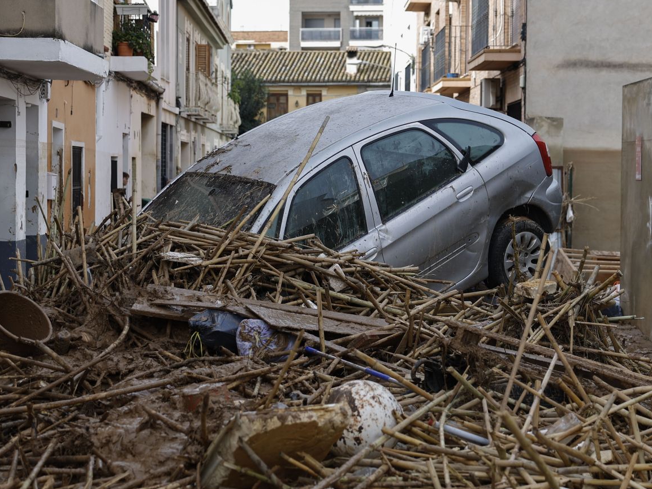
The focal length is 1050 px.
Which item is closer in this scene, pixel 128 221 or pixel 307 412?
pixel 307 412

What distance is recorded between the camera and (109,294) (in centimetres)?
717

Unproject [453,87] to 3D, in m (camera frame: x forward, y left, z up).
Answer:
(29.73, -3.57, 4.41)

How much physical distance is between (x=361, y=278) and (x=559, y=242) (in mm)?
3082

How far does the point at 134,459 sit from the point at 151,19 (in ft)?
57.8

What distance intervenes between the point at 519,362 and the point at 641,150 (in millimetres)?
5770

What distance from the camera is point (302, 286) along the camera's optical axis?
7.31 metres

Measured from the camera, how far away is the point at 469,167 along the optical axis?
386 inches

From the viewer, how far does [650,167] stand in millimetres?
10558

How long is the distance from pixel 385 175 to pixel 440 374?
3.30 metres

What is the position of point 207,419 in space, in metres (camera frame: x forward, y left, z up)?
(4.96, 0.56, -0.83)

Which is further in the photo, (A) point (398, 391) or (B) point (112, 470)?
(A) point (398, 391)

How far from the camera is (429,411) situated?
547 cm

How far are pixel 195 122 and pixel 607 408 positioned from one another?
34923 mm

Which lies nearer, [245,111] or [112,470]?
[112,470]

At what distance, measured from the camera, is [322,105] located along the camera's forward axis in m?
10.7

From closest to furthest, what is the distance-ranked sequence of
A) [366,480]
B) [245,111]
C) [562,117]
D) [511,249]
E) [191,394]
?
1. [366,480]
2. [191,394]
3. [511,249]
4. [562,117]
5. [245,111]

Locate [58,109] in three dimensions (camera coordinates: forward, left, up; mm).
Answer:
(17459, 4453, 2241)

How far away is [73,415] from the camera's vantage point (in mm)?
5329

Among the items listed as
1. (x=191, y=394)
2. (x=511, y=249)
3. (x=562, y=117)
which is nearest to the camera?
(x=191, y=394)

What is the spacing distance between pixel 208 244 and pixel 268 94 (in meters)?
58.0

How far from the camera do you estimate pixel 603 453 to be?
4.98 metres

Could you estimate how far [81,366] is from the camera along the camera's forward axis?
5.87m
